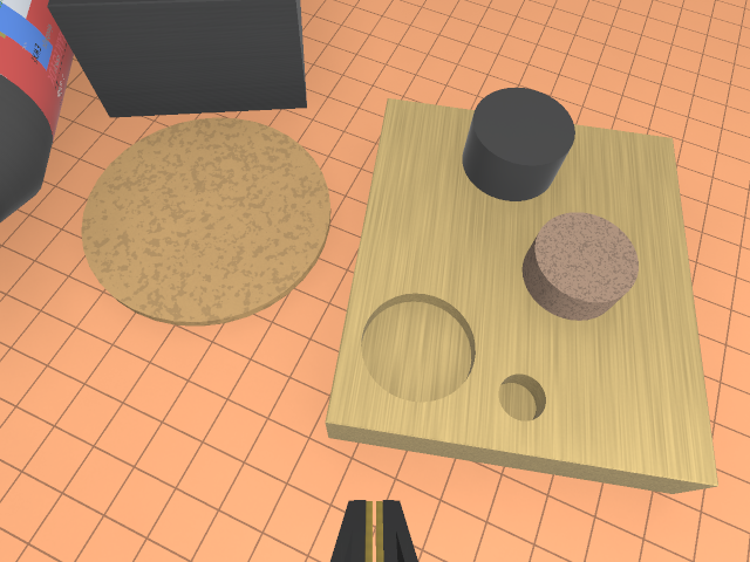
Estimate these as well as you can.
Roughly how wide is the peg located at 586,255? 1.3 inches
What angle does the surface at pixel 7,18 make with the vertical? 36 deg
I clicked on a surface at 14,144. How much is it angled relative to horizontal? 80 deg
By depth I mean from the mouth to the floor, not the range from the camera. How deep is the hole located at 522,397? 0.4 inches
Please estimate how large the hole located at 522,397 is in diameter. 0.6 inches
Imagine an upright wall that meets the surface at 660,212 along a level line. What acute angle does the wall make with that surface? 90 deg
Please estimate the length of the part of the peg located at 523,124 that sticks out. 0.8 inches
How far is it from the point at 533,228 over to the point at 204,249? 4.8 inches
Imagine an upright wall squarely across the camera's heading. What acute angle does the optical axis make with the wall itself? 27 deg
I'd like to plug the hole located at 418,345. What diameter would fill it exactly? 1.4 inches
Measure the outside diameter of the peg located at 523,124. 1.4 inches
